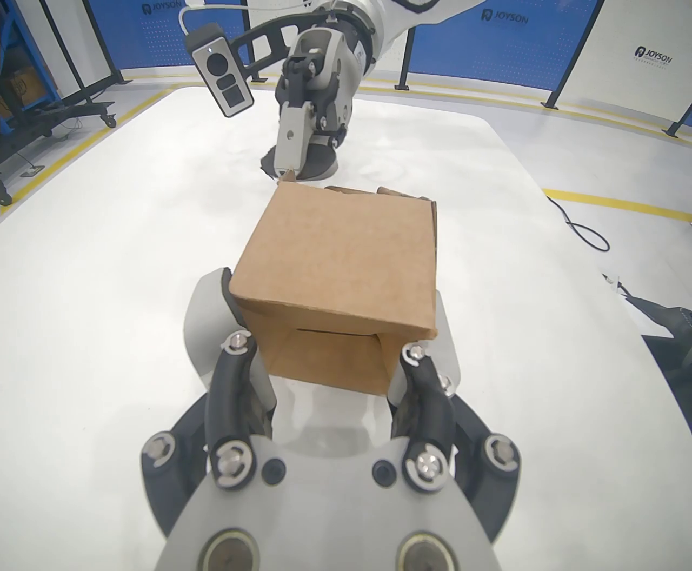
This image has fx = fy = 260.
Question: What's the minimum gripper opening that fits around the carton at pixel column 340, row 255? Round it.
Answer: 8 centimeters

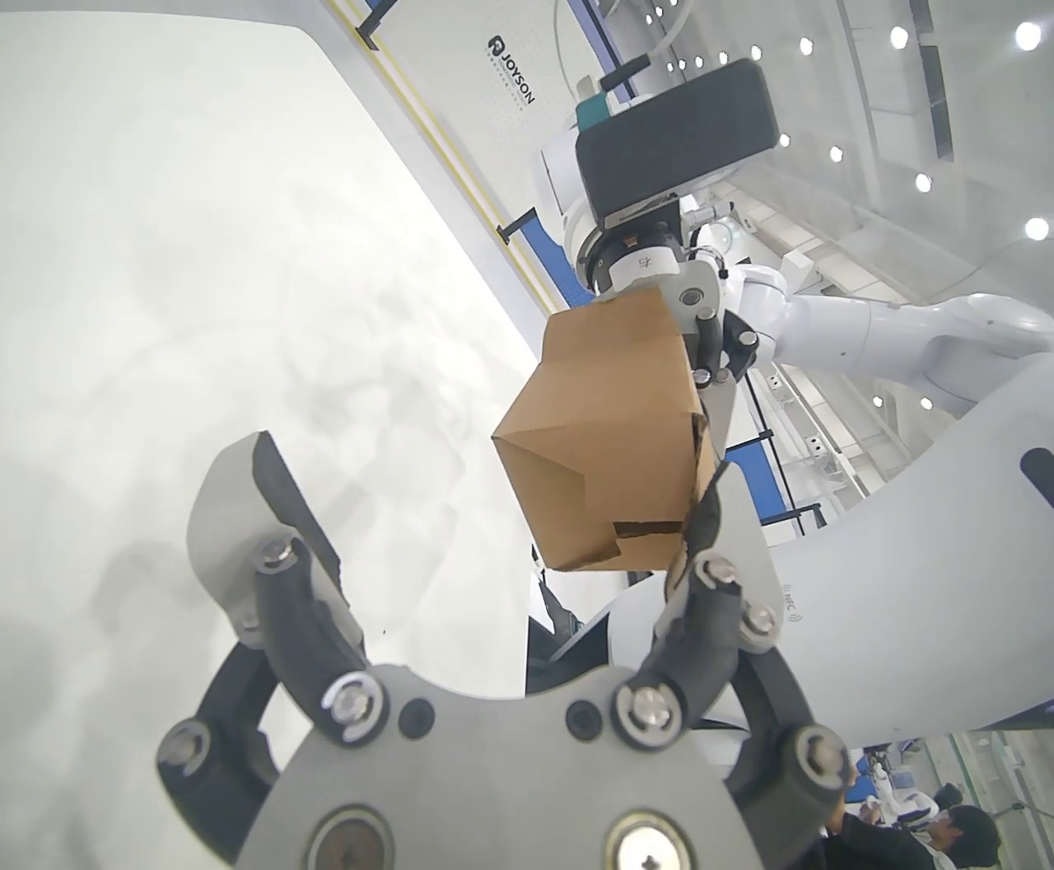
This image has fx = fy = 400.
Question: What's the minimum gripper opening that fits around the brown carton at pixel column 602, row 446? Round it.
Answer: 8 centimeters

